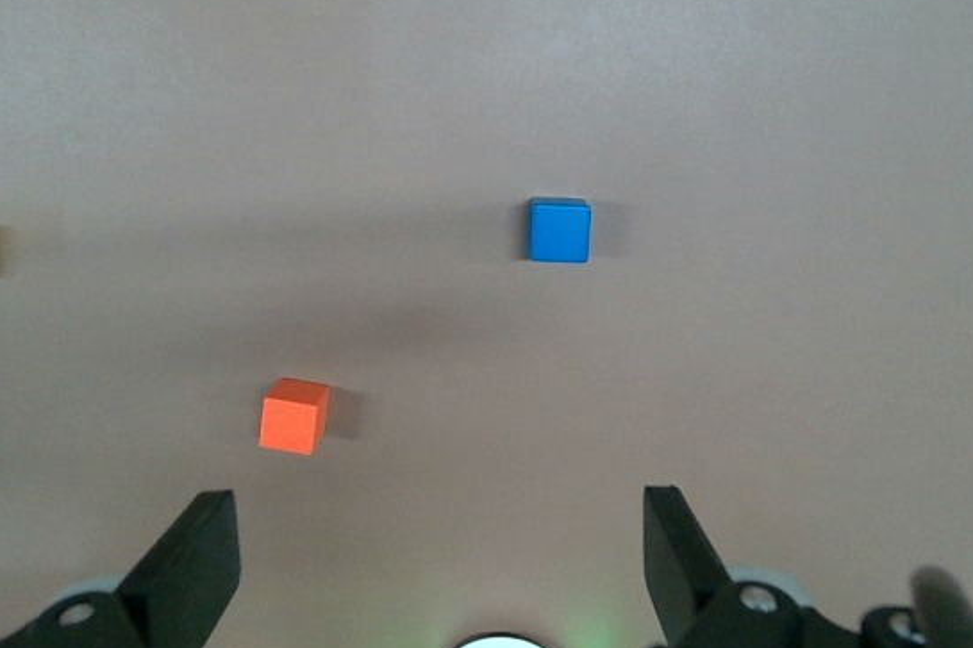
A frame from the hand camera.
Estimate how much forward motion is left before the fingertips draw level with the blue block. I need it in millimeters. 427 mm
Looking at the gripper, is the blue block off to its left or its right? right
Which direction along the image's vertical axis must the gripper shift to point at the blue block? up
